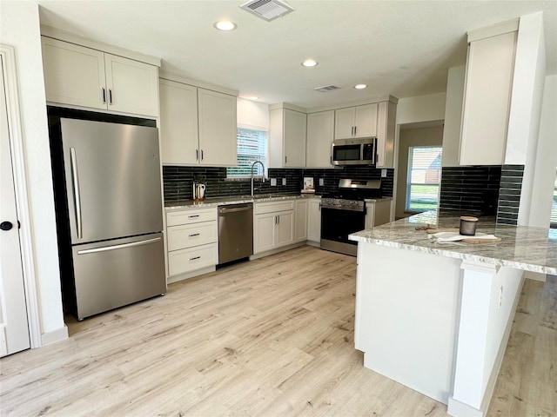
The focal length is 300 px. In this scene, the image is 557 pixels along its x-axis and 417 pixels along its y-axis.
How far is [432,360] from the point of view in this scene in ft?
5.56

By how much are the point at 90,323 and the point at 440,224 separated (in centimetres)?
293

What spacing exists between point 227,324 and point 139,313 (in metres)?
0.85

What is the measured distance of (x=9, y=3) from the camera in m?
1.89

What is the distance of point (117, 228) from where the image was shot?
8.61ft

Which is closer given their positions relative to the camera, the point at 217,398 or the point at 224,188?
the point at 217,398

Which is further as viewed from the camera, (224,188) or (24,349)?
(224,188)

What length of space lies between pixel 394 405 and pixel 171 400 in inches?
49.0

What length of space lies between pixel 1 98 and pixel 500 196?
3.55m

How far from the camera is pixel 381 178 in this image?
15.7 ft

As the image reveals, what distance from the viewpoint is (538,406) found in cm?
165

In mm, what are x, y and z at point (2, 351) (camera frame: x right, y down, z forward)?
(-1874, 971, 2035)

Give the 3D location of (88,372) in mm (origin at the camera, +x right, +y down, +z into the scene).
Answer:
(-1214, 1048, 1916)

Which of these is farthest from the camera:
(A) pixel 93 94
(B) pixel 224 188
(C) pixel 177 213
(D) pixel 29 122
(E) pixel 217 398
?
(B) pixel 224 188

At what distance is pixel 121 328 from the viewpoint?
8.00 ft

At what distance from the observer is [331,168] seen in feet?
16.6

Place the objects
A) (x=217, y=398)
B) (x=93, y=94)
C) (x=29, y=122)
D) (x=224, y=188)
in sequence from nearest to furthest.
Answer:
(x=217, y=398)
(x=29, y=122)
(x=93, y=94)
(x=224, y=188)

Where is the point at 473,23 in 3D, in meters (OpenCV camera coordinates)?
(1.41, -1.34, 2.17)

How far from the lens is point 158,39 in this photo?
249 cm

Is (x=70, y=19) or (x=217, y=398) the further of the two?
(x=70, y=19)

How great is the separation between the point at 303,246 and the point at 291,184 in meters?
1.20

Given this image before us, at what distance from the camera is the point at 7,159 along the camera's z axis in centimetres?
196

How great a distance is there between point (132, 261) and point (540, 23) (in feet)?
12.0
